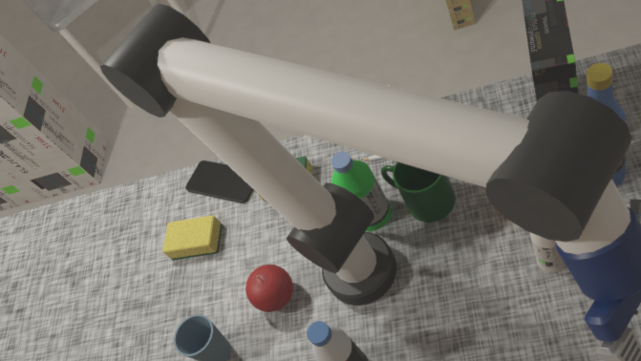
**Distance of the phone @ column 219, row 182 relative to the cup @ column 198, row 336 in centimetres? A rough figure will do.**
32 cm

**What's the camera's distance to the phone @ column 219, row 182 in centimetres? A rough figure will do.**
127 cm

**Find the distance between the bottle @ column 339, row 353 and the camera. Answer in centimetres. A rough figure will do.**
88 cm

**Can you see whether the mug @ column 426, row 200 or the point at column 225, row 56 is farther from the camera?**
the mug @ column 426, row 200

